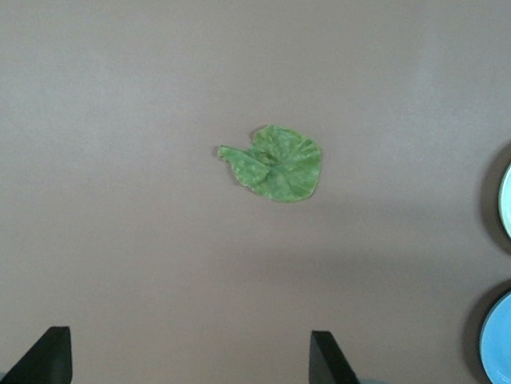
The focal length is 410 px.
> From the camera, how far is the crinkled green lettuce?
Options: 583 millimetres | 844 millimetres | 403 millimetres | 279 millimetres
583 millimetres
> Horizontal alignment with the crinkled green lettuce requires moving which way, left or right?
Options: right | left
right
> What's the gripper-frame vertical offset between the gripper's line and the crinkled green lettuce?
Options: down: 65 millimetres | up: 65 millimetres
up: 65 millimetres
